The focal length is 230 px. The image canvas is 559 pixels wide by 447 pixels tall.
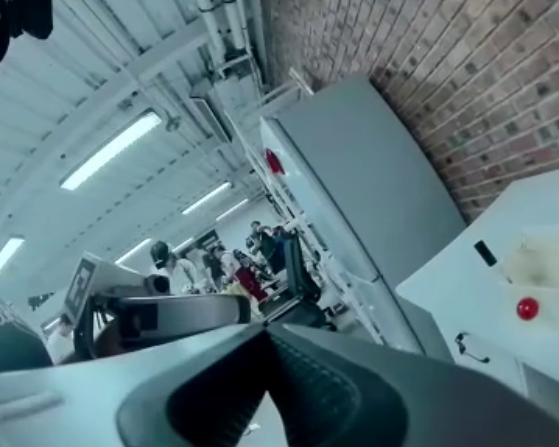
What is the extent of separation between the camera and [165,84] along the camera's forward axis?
1.995m

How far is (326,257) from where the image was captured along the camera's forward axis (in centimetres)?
150.1

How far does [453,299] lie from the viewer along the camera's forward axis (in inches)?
17.21

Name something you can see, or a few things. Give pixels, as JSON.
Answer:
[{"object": "holder", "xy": [545, 267]}]

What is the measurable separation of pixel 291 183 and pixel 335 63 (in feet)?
2.516

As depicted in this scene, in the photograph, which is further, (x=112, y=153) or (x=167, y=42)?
(x=112, y=153)

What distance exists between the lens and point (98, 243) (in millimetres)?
3410

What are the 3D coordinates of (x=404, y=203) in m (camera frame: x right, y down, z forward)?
(0.537, -0.082, 0.955)

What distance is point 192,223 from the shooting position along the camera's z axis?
3.687 meters

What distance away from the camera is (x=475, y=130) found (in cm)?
69.2

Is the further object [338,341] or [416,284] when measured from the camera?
[416,284]

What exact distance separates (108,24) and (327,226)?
200.6 centimetres

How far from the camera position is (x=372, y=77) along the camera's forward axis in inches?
39.84

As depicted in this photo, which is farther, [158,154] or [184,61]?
[158,154]

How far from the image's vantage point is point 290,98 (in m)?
1.640

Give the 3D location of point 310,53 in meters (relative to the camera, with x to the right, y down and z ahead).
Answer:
(0.220, -1.119, 1.340)

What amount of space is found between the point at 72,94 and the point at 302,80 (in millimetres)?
1894

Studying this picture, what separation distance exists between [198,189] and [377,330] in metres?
3.111
